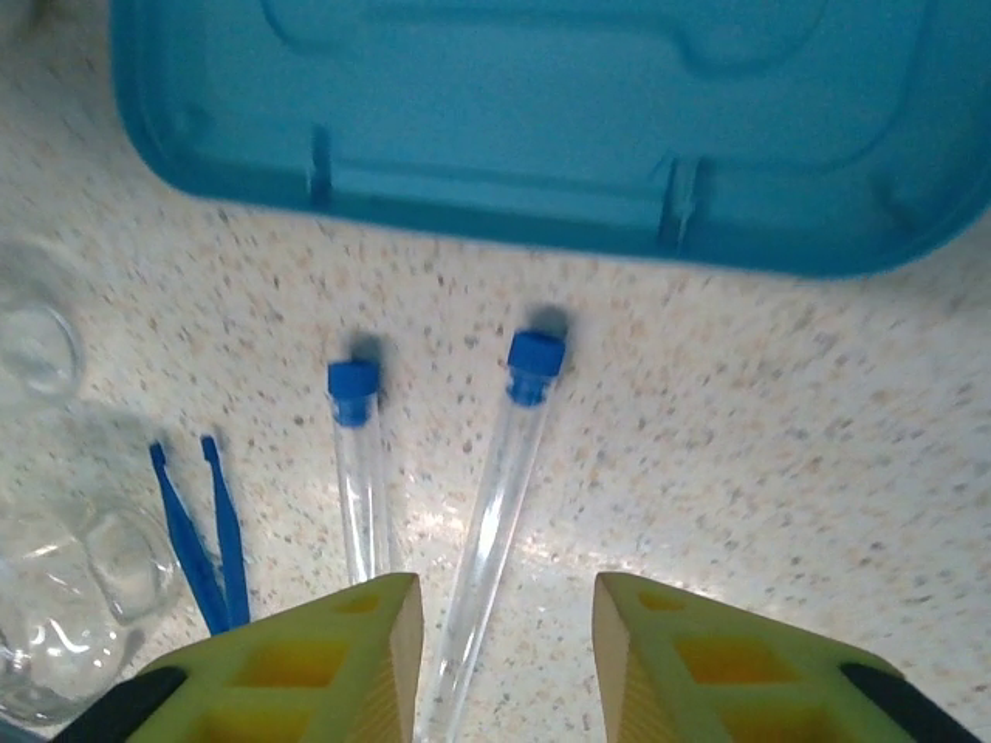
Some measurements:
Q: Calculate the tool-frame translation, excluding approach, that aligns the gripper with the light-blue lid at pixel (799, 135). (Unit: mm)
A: right: 72 mm, up: 60 mm
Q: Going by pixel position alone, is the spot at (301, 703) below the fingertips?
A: yes
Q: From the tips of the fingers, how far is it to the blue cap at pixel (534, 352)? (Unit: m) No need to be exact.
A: ~0.09 m
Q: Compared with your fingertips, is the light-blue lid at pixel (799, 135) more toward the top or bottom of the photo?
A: top
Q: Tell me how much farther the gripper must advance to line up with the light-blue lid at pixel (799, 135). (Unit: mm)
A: ~91 mm
